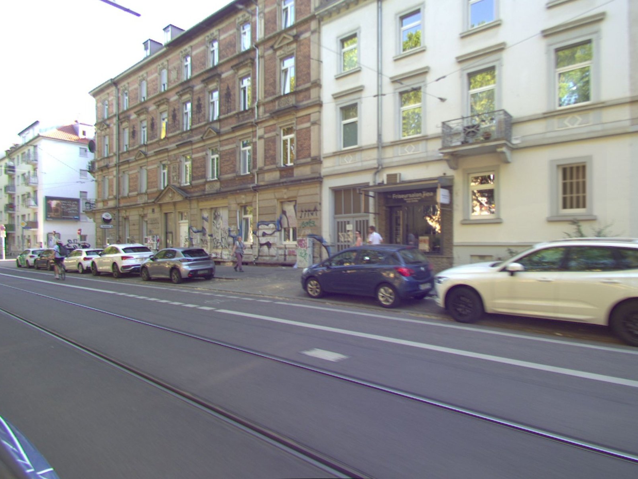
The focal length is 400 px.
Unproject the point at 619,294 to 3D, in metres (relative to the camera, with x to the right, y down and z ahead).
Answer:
(4.80, 0.85, 6.24)

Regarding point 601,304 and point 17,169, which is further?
point 17,169

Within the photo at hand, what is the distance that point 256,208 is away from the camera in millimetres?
22262

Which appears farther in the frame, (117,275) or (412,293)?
(117,275)

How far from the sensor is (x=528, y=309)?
721 cm

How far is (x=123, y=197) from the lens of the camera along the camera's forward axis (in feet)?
112

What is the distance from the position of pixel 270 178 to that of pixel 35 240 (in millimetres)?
44601

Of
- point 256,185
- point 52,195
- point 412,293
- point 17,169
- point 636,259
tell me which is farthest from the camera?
point 17,169

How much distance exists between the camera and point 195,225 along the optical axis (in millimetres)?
26704

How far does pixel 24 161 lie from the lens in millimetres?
54492

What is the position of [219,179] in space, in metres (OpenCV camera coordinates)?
(-6.16, -3.62, 24.78)

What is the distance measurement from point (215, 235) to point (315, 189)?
927 centimetres

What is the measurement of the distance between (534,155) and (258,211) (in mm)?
13930

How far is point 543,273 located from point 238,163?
770 inches

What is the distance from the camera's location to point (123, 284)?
57.6ft

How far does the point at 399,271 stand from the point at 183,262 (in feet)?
32.9

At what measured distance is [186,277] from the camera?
1603 cm

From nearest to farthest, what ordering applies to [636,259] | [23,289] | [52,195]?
[636,259], [23,289], [52,195]

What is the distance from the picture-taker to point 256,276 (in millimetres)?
17518

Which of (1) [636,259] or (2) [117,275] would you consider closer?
(1) [636,259]

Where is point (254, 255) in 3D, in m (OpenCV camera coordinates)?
(-3.64, 0.86, 22.63)

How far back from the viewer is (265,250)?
21.8m

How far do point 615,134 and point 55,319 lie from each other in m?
15.4
